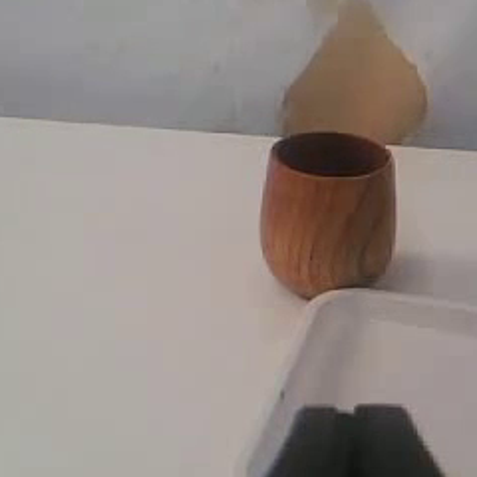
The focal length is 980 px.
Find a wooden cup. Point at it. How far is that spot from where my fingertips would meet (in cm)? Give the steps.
Where the fingertips would meet: at (347, 461), depth: about 12.0 cm
Wooden cup: at (326, 223), depth: about 49.1 cm
Ahead = object depth - fingertip depth = 49.1 - 12.0 = 37.1 cm
Right of the fingertips: about -0.5 cm
Down from the fingertips: about -2.0 cm
Distance = sqrt(ahead^2 + right^2 + down^2) = sqrt(37.1^2 + (-0.5)^2 + (-2.0)^2) = 37.2 cm
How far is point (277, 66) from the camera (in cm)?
76.5
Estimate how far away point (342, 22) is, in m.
0.740
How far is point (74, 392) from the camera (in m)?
0.448
